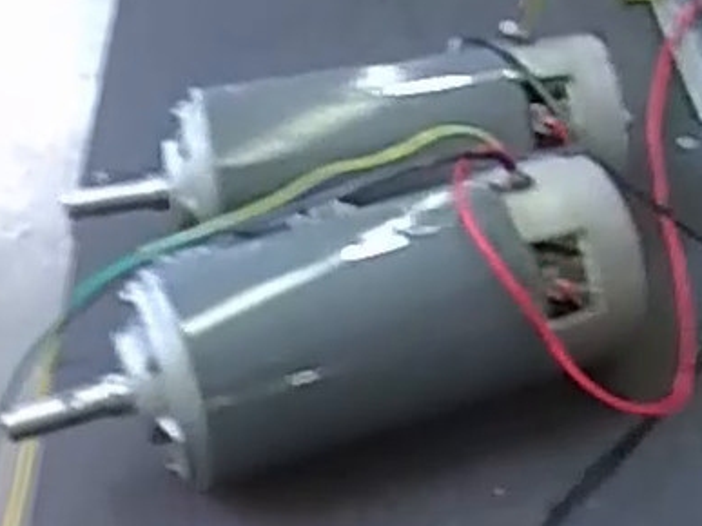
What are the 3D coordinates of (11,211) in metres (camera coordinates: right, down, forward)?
(-0.493, -0.075, 1.910)

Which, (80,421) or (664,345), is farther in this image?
(664,345)

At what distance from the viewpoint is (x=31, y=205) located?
193.7 centimetres

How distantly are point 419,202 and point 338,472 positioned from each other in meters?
0.105

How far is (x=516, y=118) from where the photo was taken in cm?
55.0

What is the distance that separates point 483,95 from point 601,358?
0.413 ft

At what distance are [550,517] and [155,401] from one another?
14.8 cm

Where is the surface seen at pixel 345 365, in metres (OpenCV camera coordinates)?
(-0.002, 0.038, 0.484)

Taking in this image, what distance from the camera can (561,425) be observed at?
494 millimetres

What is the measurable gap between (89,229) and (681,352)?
25.6 cm

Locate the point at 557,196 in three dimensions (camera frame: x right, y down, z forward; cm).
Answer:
(7.6, -2.4, 48.7)

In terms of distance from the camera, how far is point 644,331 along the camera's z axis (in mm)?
509

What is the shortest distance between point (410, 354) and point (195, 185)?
0.416 feet

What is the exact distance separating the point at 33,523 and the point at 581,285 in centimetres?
21.5

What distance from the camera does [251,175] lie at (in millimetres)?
548

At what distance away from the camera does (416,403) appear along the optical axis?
491 millimetres

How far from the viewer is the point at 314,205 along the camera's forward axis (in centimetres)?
49.1

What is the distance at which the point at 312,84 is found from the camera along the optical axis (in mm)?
558

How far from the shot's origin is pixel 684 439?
0.491 m
